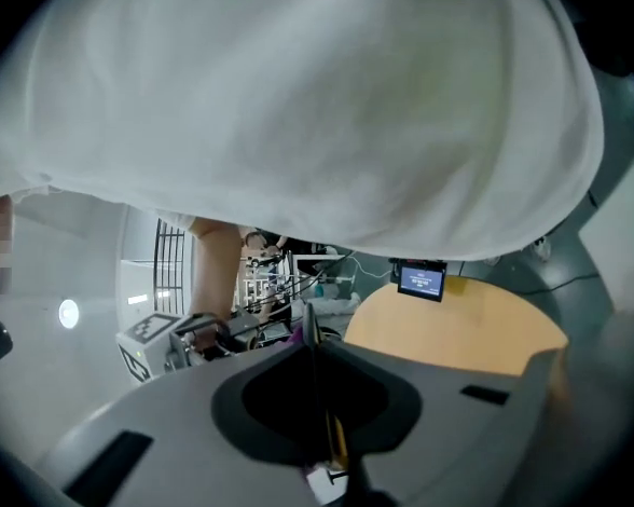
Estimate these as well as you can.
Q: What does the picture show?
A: A fisheye view past a dark gripper shows a large white fabric-like surface overhead, a person's arm, a light wooden table and a cluttered room behind.
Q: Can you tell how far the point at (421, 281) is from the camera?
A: Its depth is about 35.3 centimetres.
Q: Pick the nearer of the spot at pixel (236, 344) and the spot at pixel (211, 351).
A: The spot at pixel (211, 351).
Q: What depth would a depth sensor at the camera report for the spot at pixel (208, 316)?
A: Approximately 14.9 centimetres.
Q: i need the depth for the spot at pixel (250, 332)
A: Roughly 17.7 centimetres from the viewpoint.
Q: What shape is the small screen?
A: The small screen is rectangular.
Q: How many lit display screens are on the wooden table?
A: There is one lit screen.
